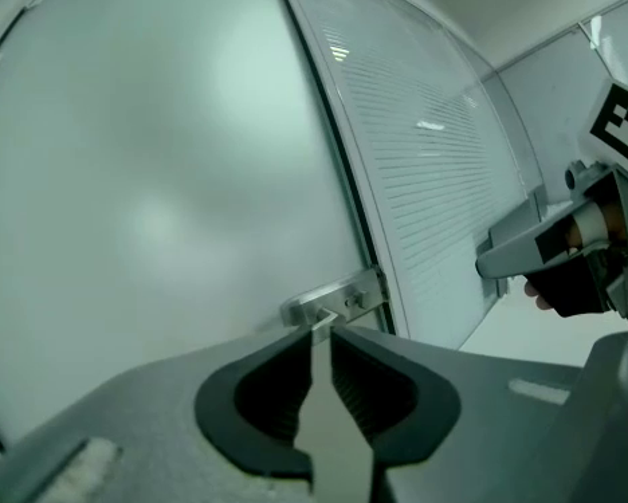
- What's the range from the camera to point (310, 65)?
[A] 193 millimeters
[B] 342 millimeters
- [B]
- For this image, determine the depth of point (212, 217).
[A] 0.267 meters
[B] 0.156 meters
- [A]
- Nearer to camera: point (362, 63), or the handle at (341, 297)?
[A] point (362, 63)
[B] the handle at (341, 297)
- [B]
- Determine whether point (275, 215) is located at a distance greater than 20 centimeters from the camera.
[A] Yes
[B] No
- [A]
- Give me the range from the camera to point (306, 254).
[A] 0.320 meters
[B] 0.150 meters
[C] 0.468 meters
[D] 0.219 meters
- [A]
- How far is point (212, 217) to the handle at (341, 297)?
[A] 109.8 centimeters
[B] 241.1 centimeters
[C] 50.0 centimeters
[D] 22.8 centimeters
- [D]
